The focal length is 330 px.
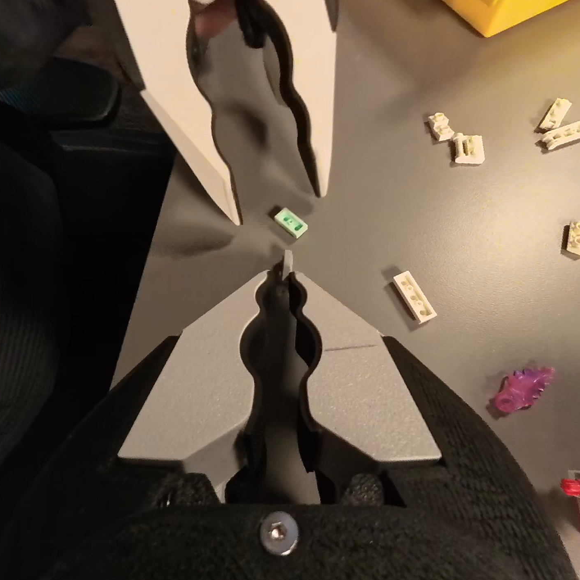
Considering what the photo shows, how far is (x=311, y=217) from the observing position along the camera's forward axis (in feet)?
0.57

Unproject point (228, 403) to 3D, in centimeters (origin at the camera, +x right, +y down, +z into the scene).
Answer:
(-1.4, 2.6, 7.4)

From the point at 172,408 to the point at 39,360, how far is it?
0.659ft

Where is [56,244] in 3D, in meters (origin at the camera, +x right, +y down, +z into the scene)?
(-0.172, -0.032, 0.239)

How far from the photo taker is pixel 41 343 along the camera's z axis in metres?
0.22

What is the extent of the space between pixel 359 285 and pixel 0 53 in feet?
0.94

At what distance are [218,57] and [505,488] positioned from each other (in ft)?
0.86

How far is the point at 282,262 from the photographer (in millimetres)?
160

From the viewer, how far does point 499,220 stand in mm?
168

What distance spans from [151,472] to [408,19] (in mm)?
286

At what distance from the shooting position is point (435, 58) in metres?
0.21

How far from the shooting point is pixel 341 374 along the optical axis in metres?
0.08

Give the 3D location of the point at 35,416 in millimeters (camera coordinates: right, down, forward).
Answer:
(-174, 87, 217)

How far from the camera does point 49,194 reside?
0.824ft

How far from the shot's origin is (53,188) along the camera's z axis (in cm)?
26.0

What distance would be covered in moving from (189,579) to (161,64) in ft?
0.50

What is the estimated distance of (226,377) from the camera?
0.266 feet

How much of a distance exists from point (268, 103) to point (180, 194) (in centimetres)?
7.9
